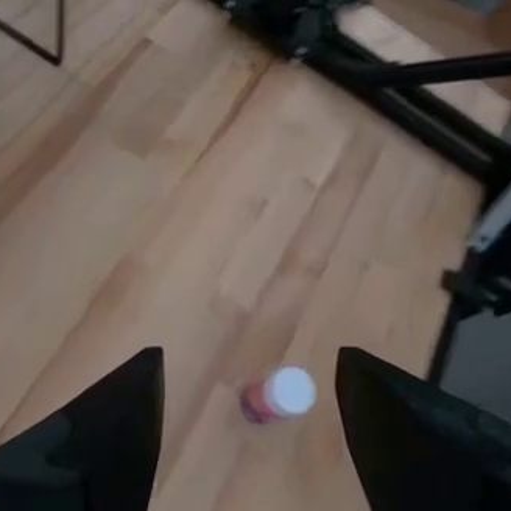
depth from camera for the white cap

413 mm

For a two-finger grasp, how wide is the white cap?

42 mm

